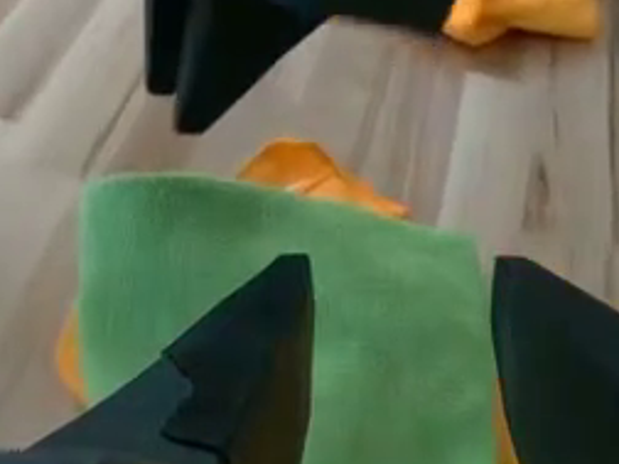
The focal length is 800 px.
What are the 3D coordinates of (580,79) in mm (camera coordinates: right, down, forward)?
(168, -94, 481)

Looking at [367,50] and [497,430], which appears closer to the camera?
[497,430]

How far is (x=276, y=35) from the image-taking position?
0.878ft

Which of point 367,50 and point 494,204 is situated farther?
point 367,50

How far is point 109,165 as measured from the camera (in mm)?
408

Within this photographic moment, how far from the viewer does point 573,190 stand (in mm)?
433

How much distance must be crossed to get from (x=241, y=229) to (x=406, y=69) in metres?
0.195

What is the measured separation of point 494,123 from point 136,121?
202 mm

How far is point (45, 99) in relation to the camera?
1.402ft

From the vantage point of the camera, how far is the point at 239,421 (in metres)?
0.064

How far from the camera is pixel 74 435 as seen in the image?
63mm

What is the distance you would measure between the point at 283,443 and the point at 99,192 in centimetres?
24.7

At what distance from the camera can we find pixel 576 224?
421 millimetres

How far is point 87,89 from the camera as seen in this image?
17.08 inches

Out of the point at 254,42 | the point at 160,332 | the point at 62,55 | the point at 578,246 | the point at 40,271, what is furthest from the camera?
the point at 62,55

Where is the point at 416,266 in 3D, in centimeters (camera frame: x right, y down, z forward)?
(4.6, 1.4, 34.6)

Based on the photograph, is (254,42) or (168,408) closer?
(168,408)

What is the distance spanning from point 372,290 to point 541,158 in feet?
0.555

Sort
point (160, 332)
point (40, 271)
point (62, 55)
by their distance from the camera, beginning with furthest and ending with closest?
point (62, 55) → point (40, 271) → point (160, 332)

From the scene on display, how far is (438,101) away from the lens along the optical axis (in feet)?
1.504

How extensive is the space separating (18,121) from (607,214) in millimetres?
318

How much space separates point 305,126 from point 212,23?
185 mm

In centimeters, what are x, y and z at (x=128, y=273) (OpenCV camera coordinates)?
(-6.8, 1.5, 30.6)
